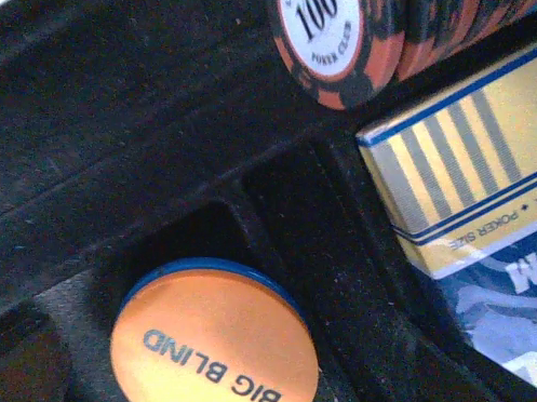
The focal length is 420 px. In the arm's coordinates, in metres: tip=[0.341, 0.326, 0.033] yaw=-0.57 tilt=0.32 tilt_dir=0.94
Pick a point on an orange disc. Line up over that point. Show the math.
Orange disc: at (215, 359)
Spot straight below the gripper: (226, 333)
Offset right in the picture ≈ -0.003 m
Offset up in the picture ≈ -0.007 m
Picture right, in the arm's axes = (cos(yaw), sin(yaw)) = (cos(-0.57), sin(-0.57)) = (0.842, -0.540)
Picture up, in the arm's axes = (-sin(yaw), cos(yaw)) = (0.540, 0.842)
Move = offset right × picture right + offset up × picture up = -0.003 × (0.842, -0.540) + (-0.007) × (0.540, 0.842) = (-0.006, -0.004) m
Target = tip + move = (0.341, 0.326) + (-0.006, -0.004) = (0.335, 0.322) m
Distance to move = √((-0.006)² + (-0.004)²) = 0.007 m
Lined up already (within 0.02 m)? 0.007 < 0.02, so yes
